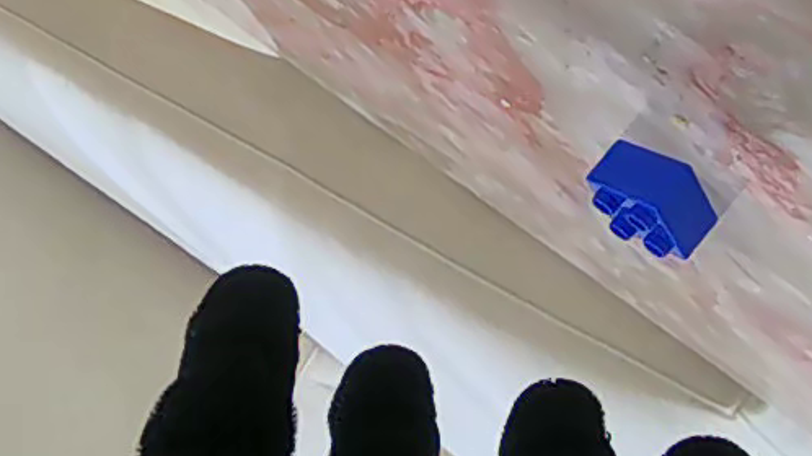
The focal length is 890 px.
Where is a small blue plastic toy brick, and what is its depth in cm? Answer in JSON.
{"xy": [646, 186], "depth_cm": 28.7}
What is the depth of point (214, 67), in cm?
58.0
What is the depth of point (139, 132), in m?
0.57
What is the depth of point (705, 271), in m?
0.34
